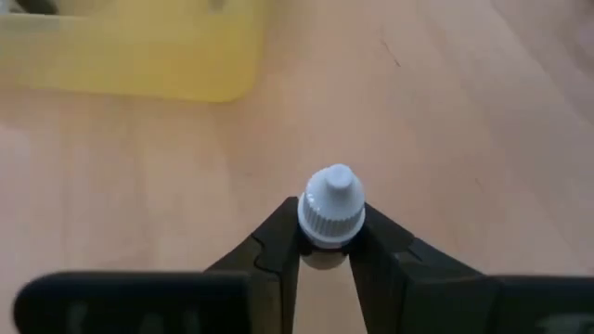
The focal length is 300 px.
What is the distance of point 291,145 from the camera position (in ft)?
0.532

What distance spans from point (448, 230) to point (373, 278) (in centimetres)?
7.8

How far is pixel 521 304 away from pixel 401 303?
0.032m

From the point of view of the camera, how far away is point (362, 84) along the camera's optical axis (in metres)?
0.173

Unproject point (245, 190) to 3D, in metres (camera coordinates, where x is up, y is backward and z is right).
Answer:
(-0.013, -0.154, -0.026)

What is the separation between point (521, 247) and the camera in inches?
5.24

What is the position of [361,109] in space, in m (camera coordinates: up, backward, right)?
(0.031, -0.167, 0.036)

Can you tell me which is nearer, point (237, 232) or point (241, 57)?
point (237, 232)

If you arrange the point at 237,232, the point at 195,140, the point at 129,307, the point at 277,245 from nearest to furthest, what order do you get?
the point at 129,307
the point at 277,245
the point at 237,232
the point at 195,140

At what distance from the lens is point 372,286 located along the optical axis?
0.080 m

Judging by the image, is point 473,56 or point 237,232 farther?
point 473,56

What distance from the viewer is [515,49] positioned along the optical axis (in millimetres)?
173

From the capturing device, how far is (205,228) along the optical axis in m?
0.148

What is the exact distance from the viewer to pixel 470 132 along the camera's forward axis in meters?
0.156

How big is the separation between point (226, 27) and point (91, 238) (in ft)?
0.488

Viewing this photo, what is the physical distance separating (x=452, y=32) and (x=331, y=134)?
0.101m

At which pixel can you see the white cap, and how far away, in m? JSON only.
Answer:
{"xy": [327, 237], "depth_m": 0.082}

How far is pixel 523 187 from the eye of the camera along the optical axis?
0.143 metres
